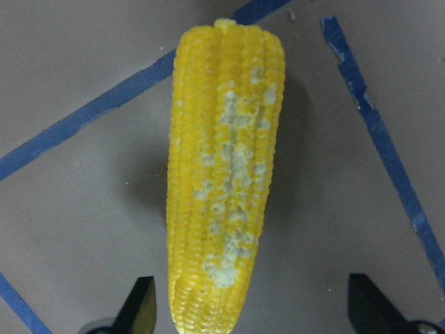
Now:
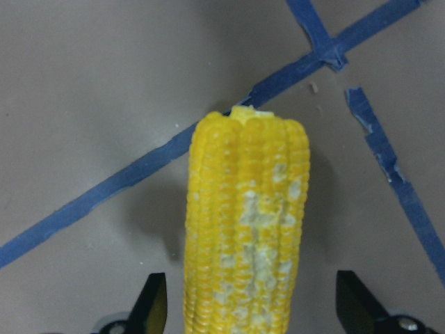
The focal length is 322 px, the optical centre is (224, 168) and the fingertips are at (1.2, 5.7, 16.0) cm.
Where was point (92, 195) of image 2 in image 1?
[79, 115]
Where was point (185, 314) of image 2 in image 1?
[168, 220]
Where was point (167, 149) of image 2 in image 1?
[152, 72]
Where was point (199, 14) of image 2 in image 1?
out of view
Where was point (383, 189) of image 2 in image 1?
[353, 116]
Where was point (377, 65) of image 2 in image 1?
out of view
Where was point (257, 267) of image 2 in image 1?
[234, 167]
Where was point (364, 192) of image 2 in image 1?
[336, 118]
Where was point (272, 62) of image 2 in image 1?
out of view
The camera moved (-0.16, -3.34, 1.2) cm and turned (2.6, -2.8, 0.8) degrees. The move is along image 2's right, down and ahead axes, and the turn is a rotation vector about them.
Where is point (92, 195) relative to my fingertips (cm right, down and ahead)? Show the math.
In image 1: (79, 115)
Lens distortion: small
Without the rotation = (79, 115) rotated by (-2.6, 2.8, -0.8) degrees = (98, 133)
Disparity in y = 133 − 195 = -62 px
Pixels from centre = 133 − 168 = -35 px
Depth = (focal length × move down − pixels from centre × move ahead) ÷ disparity = (322 × (-3.34) − (-35) × 1.2) ÷ (-62) = (-1075.48 − (-42)) ÷ (-62) = -1033.48 ÷ (-62) = 16.7 cm
Right of the camera = (x − centre x) × depth ÷ focal length = (92 − 224) × 16.7 ÷ 322 = -6.8 cm
Down from the camera = (y − centre y) × depth ÷ focal length = (195 − 168) × 16.7 ÷ 322 = 1.4 cm
From the fingertips = (right, down, depth) − fingertips = (-6.8, 1.4, 16.7) − (1.2, 5.7, 16.0) = (-8.0, -4.3, 0.7) cm
Between the fingers? no
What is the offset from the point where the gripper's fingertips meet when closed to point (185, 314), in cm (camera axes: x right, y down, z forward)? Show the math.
In image 1: (168, 220)
Lens distortion: small
Without the rotation = (168, 220) rotated by (-2.6, 2.8, -0.8) degrees = (185, 235)
Disparity in y = 235 − 314 = -79 px
Pixels from centre = 235 − 168 = 67 px
Depth = (focal length × move down − pixels from centre × move ahead) ÷ disparity = (322 × (-3.34) − 67 × 1.2) ÷ (-79) = (-1075.48 − 80.4) ÷ (-79) = -1155.88 ÷ (-79) = 14.6 cm
Right of the camera = (x − centre x) × depth ÷ focal length = (185 − 224) × 14.6 ÷ 322 = -1.8 cm
Down from the camera = (y − centre y) × depth ÷ focal length = (314 − 168) × 14.6 ÷ 322 = 6.6 cm
From the fingertips = (right, down, depth) − fingertips = (-1.8, 6.6, 14.6) − (1.2, 5.7, 16.0) = (-3.0, 0.9, -1.4) cm
Between the fingers? maybe
